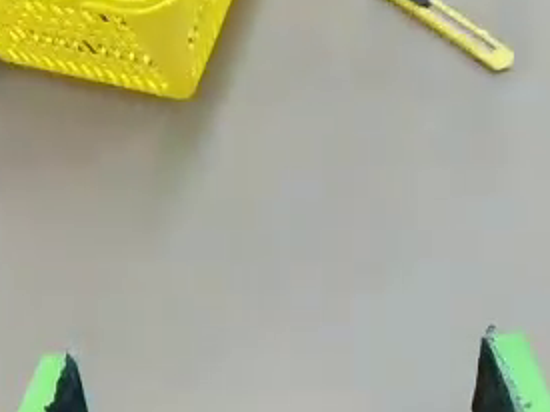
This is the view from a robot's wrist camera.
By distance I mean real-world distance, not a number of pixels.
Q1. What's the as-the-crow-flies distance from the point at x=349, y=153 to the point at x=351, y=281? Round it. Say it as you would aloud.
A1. ten centimetres

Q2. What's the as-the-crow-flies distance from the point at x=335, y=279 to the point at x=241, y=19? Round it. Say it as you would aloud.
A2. twenty-four centimetres

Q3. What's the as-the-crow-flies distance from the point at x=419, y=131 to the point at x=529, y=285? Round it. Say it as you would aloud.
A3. fifteen centimetres

